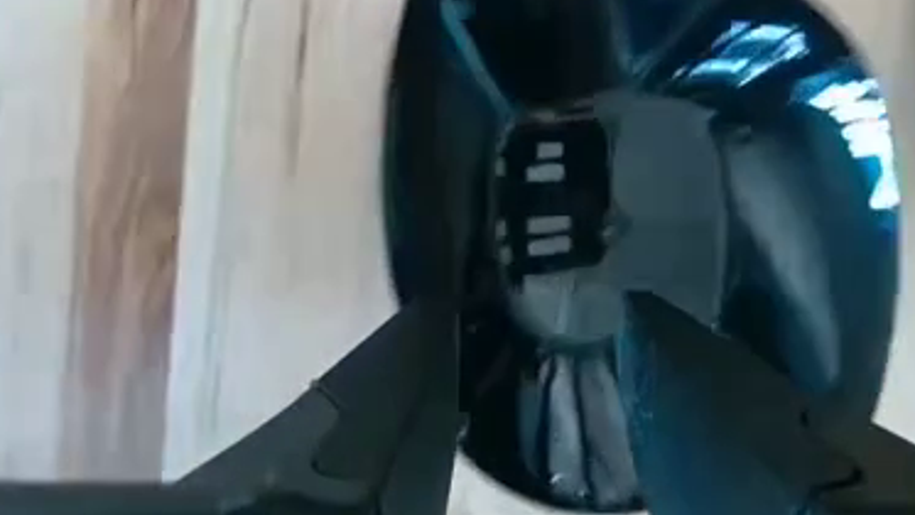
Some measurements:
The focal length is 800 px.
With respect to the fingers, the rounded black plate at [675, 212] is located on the right.
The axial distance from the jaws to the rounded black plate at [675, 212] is 1.1 centimeters.
